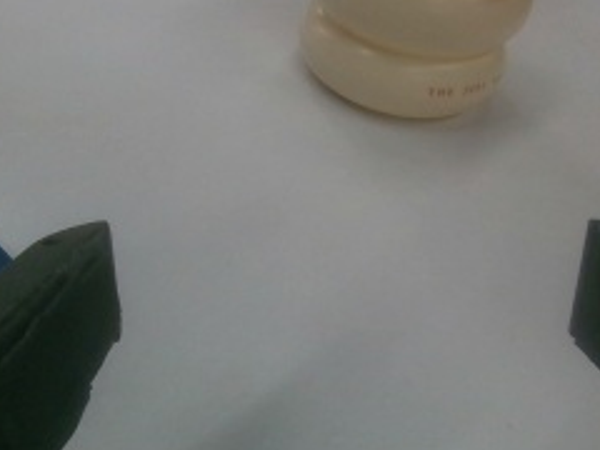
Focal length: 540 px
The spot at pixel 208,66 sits 0.266 m from the camera.
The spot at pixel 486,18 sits 0.218 m from the camera.
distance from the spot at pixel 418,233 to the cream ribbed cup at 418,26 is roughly 0.084 m
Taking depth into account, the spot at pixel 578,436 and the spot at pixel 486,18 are 0.156 m apart.
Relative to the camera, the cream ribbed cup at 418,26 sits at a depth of 0.216 m.
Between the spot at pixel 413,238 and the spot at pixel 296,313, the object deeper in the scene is the spot at pixel 413,238.
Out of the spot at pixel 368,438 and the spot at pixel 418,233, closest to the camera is the spot at pixel 368,438.
